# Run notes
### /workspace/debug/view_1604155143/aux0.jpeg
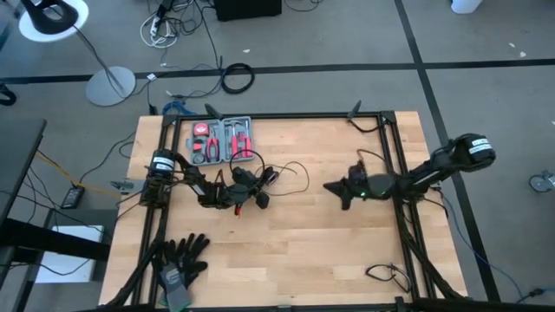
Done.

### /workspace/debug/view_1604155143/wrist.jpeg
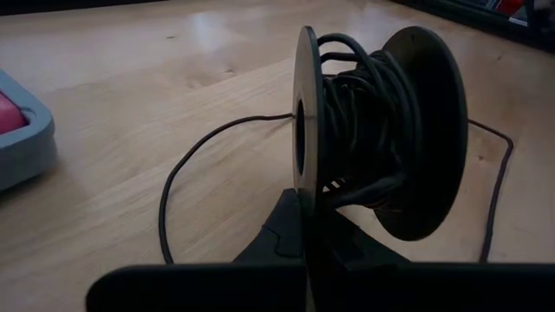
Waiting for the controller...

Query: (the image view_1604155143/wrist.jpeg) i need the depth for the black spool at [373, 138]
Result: 0.088 m.
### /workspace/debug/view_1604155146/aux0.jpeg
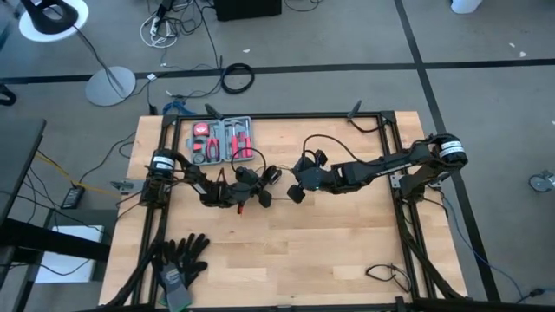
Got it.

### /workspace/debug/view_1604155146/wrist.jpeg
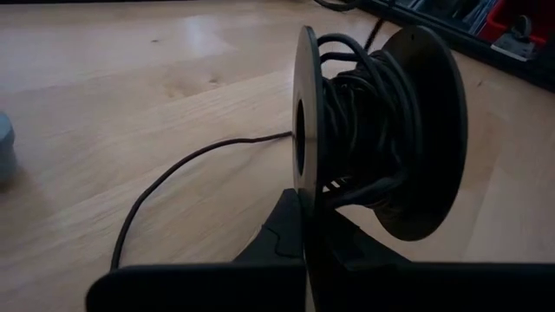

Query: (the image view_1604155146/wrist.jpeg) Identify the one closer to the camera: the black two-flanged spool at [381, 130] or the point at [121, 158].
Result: The black two-flanged spool at [381, 130].
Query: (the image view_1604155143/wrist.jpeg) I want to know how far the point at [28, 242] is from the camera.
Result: 0.096 m.
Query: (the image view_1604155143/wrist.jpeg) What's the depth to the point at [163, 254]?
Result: 0.100 m.
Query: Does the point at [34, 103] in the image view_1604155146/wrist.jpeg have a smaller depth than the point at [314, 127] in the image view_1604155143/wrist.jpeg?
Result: No.
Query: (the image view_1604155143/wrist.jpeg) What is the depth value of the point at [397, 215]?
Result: 0.092 m.
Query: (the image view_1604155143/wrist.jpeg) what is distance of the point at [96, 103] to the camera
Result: 0.157 m.
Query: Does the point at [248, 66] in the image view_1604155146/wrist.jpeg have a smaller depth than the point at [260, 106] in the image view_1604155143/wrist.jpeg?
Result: No.
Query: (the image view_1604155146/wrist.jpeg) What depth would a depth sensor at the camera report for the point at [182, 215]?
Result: 0.119 m.
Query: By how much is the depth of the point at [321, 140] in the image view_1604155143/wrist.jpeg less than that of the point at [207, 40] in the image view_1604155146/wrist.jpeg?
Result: 0.174 m.
